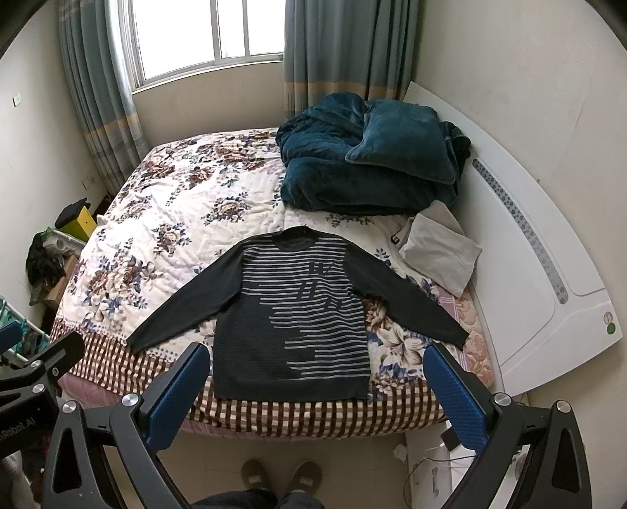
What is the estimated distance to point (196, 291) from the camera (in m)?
0.725

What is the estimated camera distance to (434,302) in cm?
71.3

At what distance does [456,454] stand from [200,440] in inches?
36.55

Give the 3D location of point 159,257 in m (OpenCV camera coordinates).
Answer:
(-0.581, 0.002, 0.835)

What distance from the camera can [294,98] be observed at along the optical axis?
1.397 metres

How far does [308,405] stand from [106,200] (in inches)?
93.10

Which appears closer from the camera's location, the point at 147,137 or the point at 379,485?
the point at 379,485

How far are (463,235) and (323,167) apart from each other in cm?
55.2

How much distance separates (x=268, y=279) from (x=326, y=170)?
0.428 meters

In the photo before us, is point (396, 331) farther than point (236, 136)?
No

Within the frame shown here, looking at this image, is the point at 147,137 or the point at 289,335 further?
the point at 147,137

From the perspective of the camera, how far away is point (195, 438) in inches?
29.57

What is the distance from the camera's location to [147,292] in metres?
0.735

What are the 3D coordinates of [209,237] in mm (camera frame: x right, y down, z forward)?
(-393, -68, 907)

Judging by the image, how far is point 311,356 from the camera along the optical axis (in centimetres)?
60.4

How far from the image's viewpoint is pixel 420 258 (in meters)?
0.774

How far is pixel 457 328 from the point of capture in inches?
26.05

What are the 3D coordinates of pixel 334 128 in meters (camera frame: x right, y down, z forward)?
(0.081, -0.511, 0.941)

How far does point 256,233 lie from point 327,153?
0.390 meters

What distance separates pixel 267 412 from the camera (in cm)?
50.6

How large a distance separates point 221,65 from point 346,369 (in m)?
1.869
